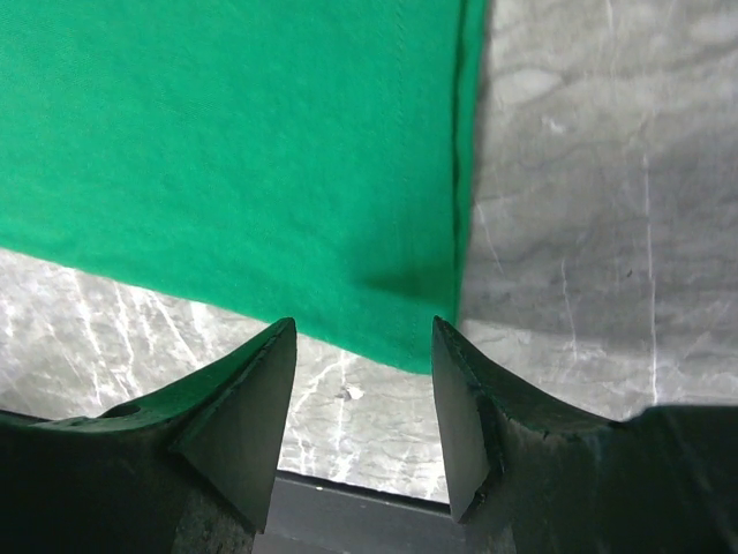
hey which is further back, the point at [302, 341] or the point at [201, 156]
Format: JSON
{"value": "point at [302, 341]"}

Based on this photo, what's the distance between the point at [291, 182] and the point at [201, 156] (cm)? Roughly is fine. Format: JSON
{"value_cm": 4}

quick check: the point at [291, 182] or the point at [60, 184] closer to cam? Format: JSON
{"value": "point at [291, 182]"}

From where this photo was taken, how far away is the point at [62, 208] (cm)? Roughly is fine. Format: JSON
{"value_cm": 20}

